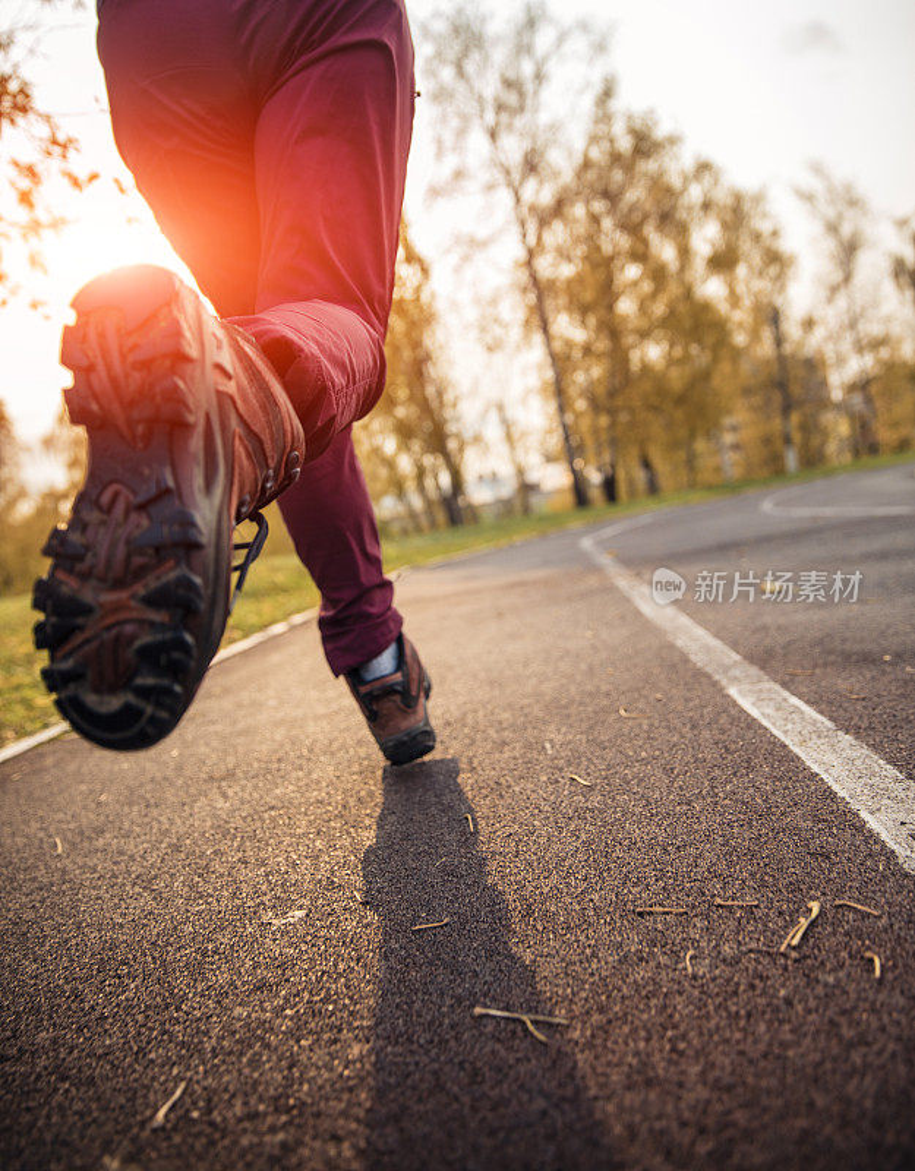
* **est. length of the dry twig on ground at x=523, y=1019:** 57 mm
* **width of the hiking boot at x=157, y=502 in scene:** 108 mm
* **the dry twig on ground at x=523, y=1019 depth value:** 535 mm
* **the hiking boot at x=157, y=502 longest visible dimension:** 267 mm
